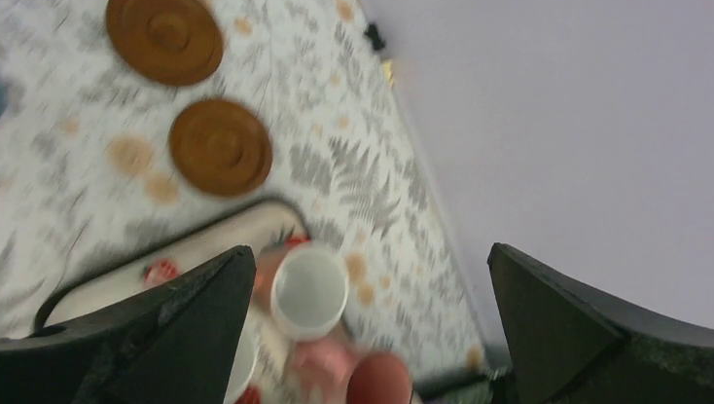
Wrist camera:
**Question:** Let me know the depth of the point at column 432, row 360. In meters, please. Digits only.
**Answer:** 0.624

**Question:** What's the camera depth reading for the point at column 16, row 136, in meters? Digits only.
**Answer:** 0.347

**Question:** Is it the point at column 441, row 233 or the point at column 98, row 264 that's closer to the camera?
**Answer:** point at column 98, row 264

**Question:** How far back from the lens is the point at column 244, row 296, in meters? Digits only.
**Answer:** 0.139

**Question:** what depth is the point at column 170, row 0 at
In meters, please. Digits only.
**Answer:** 0.427

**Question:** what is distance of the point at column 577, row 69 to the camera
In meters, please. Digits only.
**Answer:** 0.446

